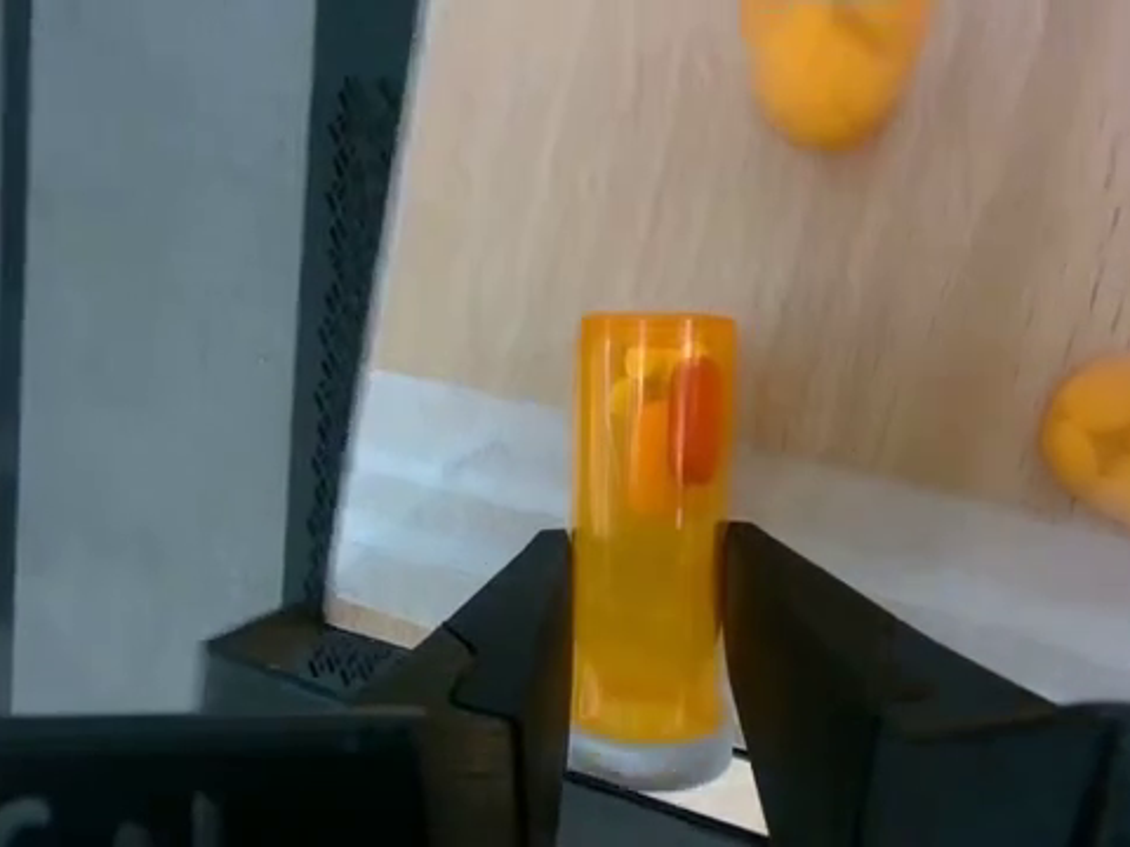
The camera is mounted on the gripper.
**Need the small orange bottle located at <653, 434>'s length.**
61 mm

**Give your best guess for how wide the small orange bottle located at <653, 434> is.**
19 mm

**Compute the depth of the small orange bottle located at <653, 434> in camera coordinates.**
96 mm

